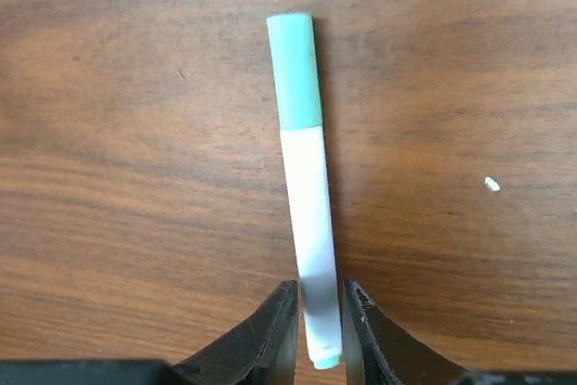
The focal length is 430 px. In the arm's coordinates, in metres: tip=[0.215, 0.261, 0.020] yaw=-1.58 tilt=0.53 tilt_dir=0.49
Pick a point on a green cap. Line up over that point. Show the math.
Green cap: pixel (290, 29)
Spot straight below the gripper: (318, 290)
Gap right in the image ~ -0.006 m
Gap up in the image ~ 0.082 m
Image right, in the arm's axes = (cos(yaw), sin(yaw)) = (cos(-1.58), sin(-1.58)) = (-0.009, -1.000)
Image up, in the arm's axes = (-sin(yaw), cos(yaw)) = (1.000, -0.009)
Move = gap right * image right + gap up * image up = -0.006 * (-0.009, -1.000) + 0.082 * (1.000, -0.009) = (0.082, 0.005) m
Goal = tip + move = (0.215, 0.261) + (0.082, 0.005) = (0.297, 0.266) m
Distance to move = sqrt(0.082**2 + 0.005**2) = 0.082 m
Lined up before the move (within 0.02 m)? 0.082 >= 0.02, so no
